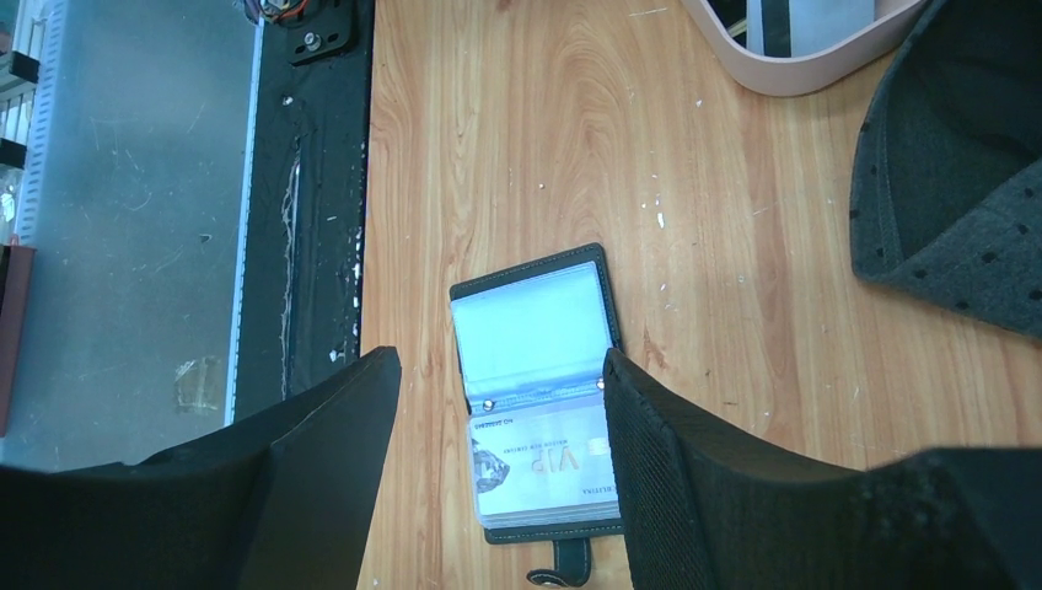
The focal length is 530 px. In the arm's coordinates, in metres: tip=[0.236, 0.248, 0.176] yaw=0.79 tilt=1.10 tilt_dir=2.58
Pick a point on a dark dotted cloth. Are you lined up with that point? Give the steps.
Dark dotted cloth: at (945, 193)
Going straight down, the gripper lands at: (616, 378)
Error right in the picture ≈ 0.158 m
Error up in the picture ≈ 0.082 m
Picture right, in the arm's axes = (cos(yaw), sin(yaw)) = (cos(0.79), sin(0.79)) = (0.704, 0.710)
Picture up, in the arm's axes = (-sin(yaw), cos(yaw)) = (-0.710, 0.704)
Move = error right · picture right + error up · picture up = 0.158 · (0.704, 0.710) + 0.082 · (-0.710, 0.704) = (0.053, 0.170) m
Target = tip + move = (0.236, 0.248) + (0.053, 0.170) = (0.289, 0.418) m
Length of the move = √(0.053² + 0.170²) = 0.178 m
Lined up (within 0.02 m)? 0.178 ≥ 0.02, so no
